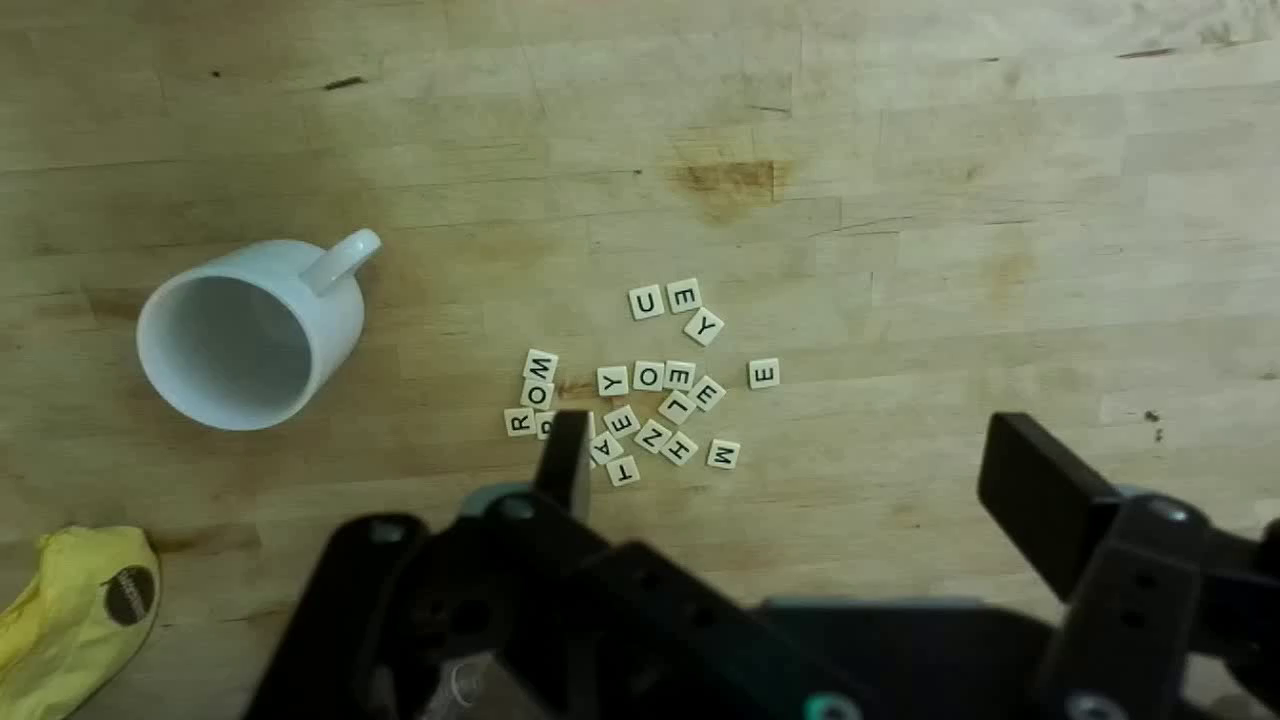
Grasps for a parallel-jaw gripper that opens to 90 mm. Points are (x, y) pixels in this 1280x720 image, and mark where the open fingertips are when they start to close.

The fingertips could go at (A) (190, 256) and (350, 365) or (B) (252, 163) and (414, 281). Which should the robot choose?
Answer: A

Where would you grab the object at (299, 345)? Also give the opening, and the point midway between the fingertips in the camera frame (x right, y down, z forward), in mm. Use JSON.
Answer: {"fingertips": [[253, 241], [312, 407]], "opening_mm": 90, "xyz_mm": [-184, -18, 373]}

